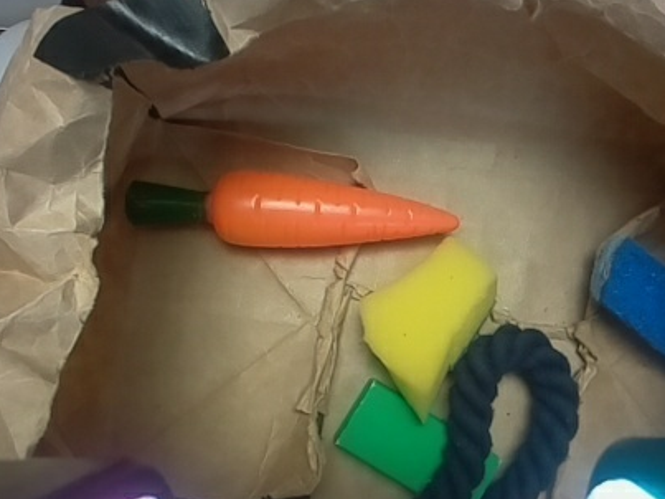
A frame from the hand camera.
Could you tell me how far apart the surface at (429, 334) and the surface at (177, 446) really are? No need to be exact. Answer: 4 inches.
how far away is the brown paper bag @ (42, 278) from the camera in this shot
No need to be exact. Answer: 5 inches.
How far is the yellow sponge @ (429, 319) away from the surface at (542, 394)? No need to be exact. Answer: 2 inches.
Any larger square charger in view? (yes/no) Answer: No.
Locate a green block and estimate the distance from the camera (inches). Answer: (396, 435), 8 inches
